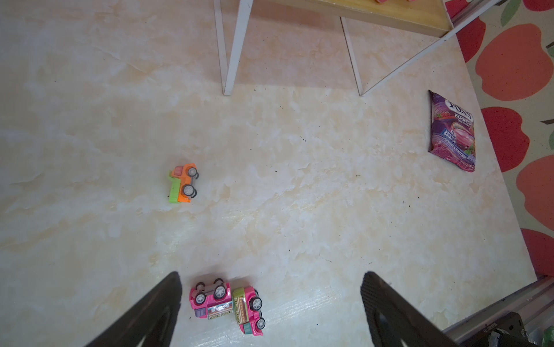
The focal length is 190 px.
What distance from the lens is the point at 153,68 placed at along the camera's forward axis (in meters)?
0.286

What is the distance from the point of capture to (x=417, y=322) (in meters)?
0.063

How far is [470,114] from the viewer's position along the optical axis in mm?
487

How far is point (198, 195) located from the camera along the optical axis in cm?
27.1

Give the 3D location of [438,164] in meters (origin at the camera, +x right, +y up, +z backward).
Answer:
(0.383, 0.010, -0.448)

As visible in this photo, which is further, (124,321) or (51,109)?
(51,109)

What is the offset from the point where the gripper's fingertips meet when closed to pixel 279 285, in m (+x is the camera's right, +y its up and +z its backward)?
(0.010, -0.105, -0.186)

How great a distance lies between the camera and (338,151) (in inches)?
14.34

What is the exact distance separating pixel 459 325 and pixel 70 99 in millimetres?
719

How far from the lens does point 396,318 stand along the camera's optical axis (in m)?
0.070

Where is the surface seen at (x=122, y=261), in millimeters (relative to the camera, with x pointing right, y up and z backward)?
(-178, -102, -229)

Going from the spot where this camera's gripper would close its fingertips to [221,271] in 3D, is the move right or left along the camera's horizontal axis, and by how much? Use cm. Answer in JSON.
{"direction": "left", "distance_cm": 6.9}

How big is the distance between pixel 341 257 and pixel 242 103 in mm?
289

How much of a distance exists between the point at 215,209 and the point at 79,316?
0.560ft

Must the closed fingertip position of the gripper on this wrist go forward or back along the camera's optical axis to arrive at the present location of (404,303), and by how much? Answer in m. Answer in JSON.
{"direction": "back", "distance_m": 0.023}

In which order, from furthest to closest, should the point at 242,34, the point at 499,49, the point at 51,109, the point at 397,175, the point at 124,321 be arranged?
the point at 499,49 > the point at 397,175 > the point at 51,109 > the point at 242,34 > the point at 124,321

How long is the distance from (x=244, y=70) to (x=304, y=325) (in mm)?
386

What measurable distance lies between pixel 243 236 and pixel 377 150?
12.12 inches

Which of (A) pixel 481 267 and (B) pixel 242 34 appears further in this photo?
(A) pixel 481 267

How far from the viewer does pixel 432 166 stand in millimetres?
440

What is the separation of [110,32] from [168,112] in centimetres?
13.4

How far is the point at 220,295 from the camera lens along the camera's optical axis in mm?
229

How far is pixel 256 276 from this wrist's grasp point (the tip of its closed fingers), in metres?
0.201

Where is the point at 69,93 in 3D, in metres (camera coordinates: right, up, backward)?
(-0.259, 0.090, -0.246)

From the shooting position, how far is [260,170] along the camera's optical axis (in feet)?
1.009

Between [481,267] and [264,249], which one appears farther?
[481,267]

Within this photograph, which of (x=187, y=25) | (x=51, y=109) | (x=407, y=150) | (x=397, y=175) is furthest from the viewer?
(x=407, y=150)
